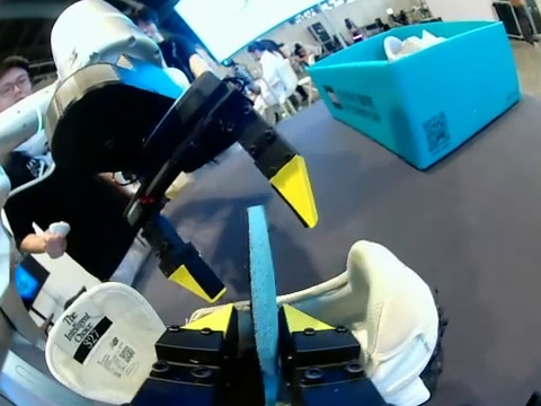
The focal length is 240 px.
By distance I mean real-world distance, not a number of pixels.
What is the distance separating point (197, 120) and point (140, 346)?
14.7 centimetres

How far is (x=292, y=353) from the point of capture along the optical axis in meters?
0.071

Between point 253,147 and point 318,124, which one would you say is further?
point 318,124

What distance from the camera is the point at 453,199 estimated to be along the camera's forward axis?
0.661 feet

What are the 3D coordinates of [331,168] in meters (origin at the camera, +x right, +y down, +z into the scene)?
(0.103, -0.058, 0.386)

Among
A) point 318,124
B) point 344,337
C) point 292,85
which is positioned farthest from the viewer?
point 292,85

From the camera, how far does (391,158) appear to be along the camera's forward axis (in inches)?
12.38

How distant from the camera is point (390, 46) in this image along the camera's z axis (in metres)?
0.406

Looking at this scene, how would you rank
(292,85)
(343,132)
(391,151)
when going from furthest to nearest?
(292,85)
(343,132)
(391,151)

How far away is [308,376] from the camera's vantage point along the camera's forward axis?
0.059 m

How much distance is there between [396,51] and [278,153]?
51.0 cm

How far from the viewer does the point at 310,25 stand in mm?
4629

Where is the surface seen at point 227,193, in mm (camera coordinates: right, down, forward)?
(-107, -24, 582)

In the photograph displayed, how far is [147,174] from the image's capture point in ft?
0.523

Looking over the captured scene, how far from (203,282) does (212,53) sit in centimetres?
180.1

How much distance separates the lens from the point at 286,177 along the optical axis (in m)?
0.125

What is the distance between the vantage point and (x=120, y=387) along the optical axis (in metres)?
0.090

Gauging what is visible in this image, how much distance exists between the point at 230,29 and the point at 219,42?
13.0cm

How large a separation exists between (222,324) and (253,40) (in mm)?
1745

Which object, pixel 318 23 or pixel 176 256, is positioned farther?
pixel 318 23

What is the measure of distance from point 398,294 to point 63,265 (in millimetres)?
3141

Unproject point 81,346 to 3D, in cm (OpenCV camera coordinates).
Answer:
(-10.5, 7.9, 8.2)

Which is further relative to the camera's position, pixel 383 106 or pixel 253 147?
pixel 383 106
